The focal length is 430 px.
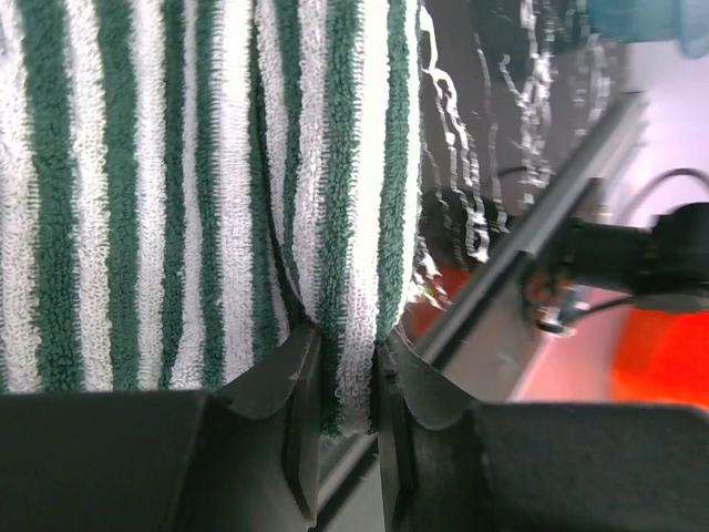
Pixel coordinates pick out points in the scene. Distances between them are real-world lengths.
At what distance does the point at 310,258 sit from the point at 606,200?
1.694ft

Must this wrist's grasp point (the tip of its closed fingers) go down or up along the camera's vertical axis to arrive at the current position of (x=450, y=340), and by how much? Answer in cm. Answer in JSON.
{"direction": "down", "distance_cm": 3.2}

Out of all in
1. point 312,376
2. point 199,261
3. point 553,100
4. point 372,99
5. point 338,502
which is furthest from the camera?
point 553,100

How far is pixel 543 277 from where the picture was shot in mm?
397

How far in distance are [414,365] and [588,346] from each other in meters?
0.58

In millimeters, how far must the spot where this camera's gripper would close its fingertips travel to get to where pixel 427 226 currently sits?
134

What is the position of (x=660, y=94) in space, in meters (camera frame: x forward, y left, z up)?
(0.569, -0.406, 0.234)

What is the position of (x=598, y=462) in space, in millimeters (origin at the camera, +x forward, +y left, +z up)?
(31, -17, -14)

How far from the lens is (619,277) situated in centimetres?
38.2

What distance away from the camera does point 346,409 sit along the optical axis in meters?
0.12

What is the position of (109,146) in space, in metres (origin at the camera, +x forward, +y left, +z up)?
(0.124, 0.072, 0.036)

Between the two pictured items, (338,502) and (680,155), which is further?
(680,155)

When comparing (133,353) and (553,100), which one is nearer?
(133,353)

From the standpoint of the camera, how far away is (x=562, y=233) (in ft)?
1.35

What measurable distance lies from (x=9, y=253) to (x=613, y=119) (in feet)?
1.90

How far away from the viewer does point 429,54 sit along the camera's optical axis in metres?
0.24

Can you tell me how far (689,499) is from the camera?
29 mm

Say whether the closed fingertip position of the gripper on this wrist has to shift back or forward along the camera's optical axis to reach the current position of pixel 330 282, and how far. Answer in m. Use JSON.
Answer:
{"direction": "back", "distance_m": 0.033}

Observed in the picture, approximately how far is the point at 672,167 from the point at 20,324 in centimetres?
76.1

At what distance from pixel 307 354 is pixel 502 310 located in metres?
0.29

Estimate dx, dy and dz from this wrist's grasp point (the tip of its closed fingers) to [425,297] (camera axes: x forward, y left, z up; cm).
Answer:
(13.0, -4.7, 0.2)

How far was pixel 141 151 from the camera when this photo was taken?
130mm

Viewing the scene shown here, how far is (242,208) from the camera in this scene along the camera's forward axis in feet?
0.45

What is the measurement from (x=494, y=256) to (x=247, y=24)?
0.852 feet

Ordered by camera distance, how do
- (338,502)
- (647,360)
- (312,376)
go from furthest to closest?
(647,360) → (338,502) → (312,376)

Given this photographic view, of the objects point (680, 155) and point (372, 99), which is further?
point (680, 155)

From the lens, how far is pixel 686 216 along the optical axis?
34.9 centimetres
